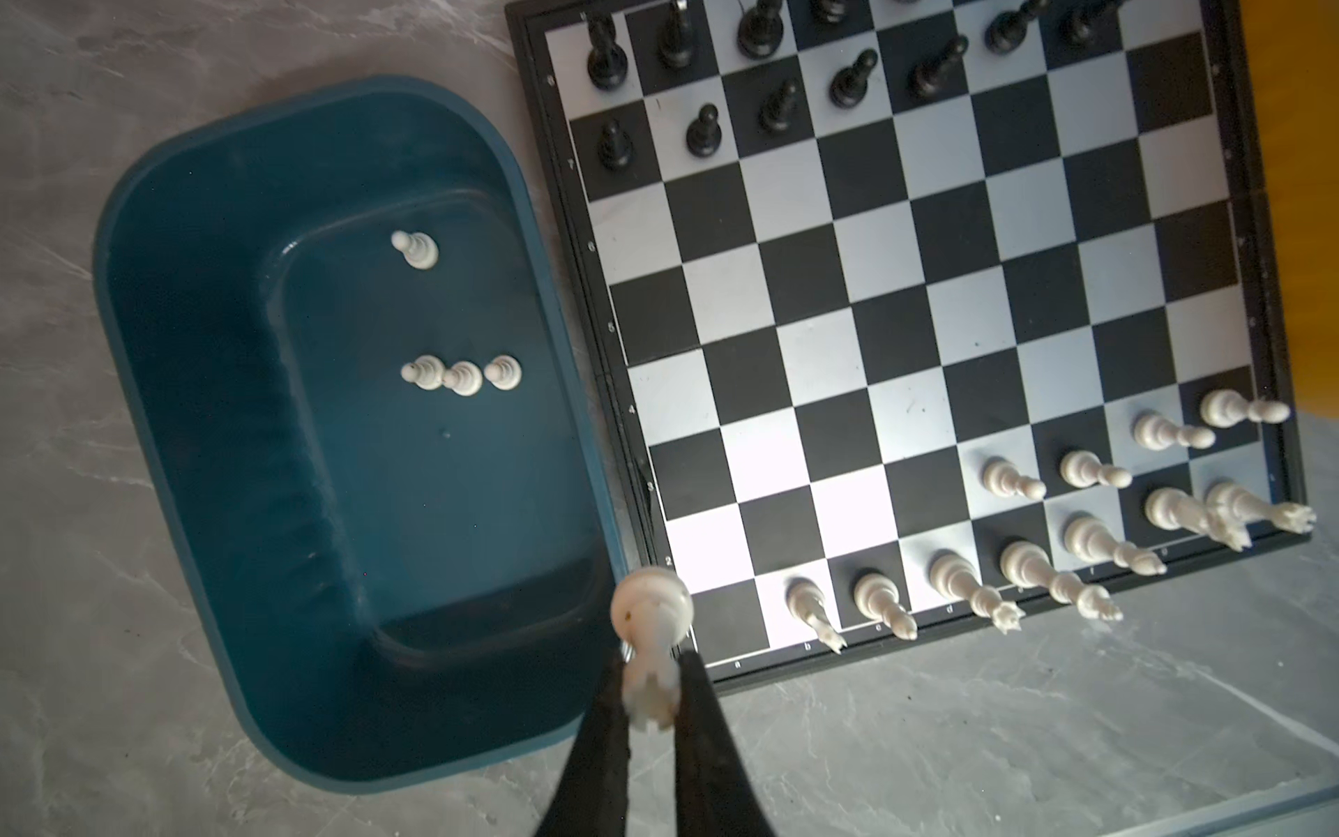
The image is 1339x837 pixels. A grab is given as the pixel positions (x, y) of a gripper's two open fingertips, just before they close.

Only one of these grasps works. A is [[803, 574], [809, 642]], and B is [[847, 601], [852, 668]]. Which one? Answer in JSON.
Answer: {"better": "A", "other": "slips"}

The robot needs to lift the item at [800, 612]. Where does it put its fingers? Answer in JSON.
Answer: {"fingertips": [[776, 626], [835, 584]]}

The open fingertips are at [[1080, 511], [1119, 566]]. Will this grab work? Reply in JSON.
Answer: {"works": true}

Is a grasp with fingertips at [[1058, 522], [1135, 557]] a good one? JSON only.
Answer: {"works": true}

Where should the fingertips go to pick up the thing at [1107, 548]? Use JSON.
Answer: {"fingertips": [[1084, 571], [1107, 515]]}

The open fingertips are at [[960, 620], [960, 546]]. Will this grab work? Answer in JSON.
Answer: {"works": true}

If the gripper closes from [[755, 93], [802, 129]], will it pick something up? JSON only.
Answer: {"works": true}

